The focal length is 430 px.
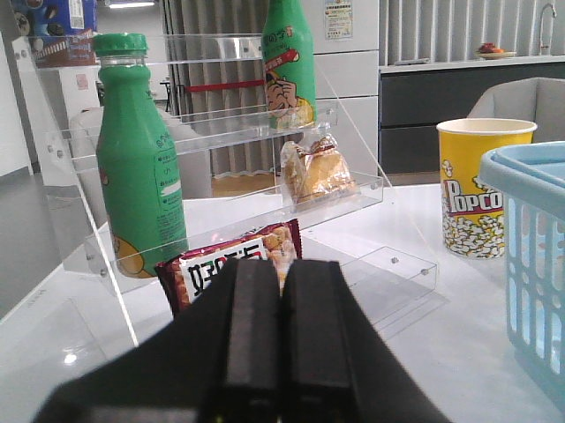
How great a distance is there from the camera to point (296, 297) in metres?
0.10

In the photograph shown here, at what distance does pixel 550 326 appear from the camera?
33.9 cm

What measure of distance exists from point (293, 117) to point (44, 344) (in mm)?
378

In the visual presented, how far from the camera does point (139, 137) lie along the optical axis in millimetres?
353

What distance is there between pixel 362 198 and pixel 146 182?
0.28m

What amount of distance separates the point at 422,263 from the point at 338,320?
0.54 metres

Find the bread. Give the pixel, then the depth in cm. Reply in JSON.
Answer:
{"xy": [317, 172], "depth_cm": 49.7}

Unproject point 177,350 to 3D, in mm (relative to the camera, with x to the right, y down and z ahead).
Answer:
(-18, 28, 75)

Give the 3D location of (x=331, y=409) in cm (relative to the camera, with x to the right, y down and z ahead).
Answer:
(0.8, 3.4, 6.9)

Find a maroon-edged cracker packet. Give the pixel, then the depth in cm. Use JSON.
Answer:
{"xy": [207, 263], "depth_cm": 36.0}

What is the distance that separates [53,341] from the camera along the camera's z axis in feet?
1.55

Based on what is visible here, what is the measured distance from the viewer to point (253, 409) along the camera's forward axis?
0.07 m

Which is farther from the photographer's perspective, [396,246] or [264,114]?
[396,246]

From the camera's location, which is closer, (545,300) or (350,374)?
(350,374)

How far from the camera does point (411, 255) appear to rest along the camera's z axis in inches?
24.29

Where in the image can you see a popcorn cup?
(485, 189)

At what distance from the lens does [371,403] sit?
0.07 metres

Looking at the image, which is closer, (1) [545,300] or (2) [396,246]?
(1) [545,300]

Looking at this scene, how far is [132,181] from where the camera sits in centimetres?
35.7

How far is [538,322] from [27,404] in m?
0.44
